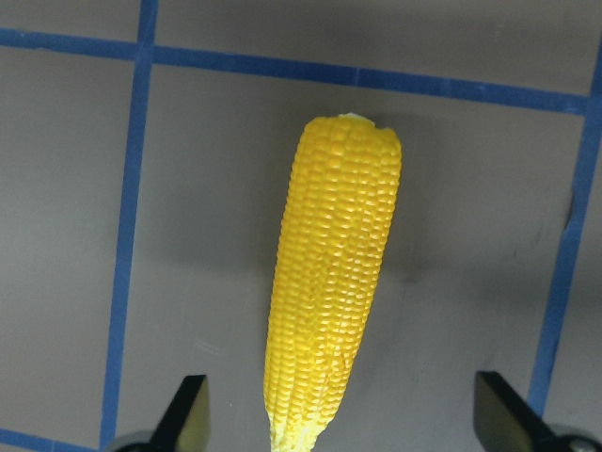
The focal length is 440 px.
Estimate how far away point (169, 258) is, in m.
0.246
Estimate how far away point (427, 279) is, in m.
0.233
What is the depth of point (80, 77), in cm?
24.1
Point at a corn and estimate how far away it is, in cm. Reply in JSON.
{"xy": [334, 302], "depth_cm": 19.7}
